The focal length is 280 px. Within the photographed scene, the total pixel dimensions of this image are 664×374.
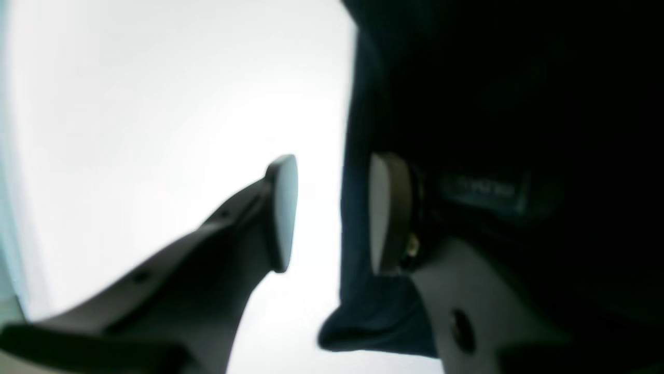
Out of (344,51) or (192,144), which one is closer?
(344,51)

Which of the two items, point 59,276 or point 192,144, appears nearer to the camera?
point 192,144

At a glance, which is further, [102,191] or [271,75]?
[102,191]

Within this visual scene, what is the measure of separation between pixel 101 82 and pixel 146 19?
0.069 metres

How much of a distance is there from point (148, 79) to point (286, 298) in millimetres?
177

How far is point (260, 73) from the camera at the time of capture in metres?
0.155

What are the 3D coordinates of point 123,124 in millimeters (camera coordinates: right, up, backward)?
(-160, 49, -208)

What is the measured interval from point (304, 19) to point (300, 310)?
182mm

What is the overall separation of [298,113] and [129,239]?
0.214 metres

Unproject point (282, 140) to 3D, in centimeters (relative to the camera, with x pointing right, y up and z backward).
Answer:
(-3.2, 2.9, -16.4)

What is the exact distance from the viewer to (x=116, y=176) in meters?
0.231

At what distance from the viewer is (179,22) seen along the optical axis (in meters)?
0.163

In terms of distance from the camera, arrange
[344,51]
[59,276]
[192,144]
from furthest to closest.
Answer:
[59,276]
[192,144]
[344,51]

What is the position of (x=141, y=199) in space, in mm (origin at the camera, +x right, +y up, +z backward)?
(-161, -8, -230)

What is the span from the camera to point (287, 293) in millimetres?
203

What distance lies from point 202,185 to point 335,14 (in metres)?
0.140

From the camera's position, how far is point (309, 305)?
0.198 metres

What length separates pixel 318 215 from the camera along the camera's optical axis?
0.563ft

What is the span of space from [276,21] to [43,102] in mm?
239

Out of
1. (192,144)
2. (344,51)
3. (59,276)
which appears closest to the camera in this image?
(344,51)

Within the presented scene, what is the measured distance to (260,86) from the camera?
15.8 cm

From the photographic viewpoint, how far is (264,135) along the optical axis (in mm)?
167

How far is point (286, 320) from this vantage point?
0.212m
